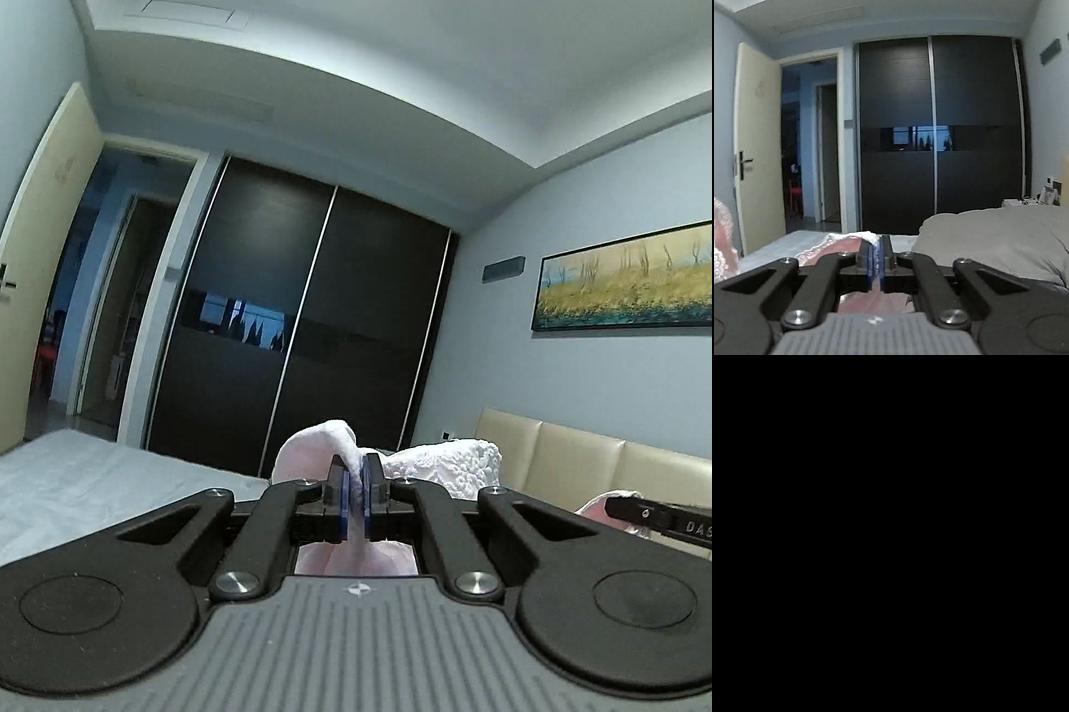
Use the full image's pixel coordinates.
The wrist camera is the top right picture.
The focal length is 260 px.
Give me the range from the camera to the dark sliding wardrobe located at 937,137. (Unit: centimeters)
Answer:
About 243 centimeters.
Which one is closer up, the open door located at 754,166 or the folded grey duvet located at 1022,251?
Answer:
The folded grey duvet.
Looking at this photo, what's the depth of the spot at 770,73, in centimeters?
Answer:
About 236 centimeters.
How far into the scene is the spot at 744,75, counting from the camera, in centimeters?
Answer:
About 197 centimeters.
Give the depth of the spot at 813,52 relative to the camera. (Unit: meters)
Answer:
About 2.47 meters.
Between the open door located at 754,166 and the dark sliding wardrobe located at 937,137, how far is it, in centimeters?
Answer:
About 171 centimeters.
